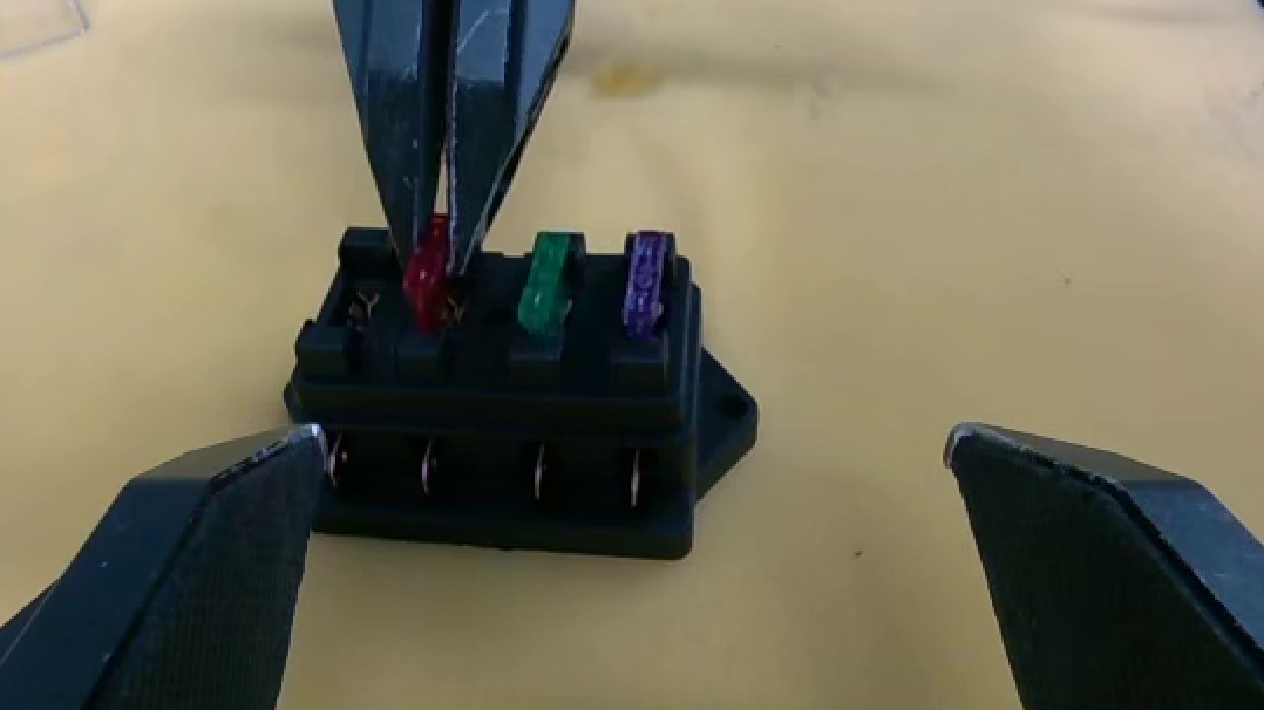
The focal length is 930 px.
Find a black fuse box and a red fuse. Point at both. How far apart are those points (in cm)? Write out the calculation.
Black fuse box: pixel (479, 434), depth ≈ 14.0 cm
Red fuse: pixel (425, 282), depth ≈ 13.7 cm
Difference in the image plane ≈ 2.4 cm
Depth difference = 14.0 - 13.7 = 0.3 cm
Straight-line distance = √(difference in the image plane² + depth difference²) = √(2.4² + 0.3²) = 2.4 cm
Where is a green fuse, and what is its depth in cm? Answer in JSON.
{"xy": [545, 298], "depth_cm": 13.4}
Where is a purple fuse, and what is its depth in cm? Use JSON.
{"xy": [650, 247], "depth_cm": 13.6}
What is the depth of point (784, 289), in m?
0.181
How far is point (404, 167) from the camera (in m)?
0.135
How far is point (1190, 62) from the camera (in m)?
0.227
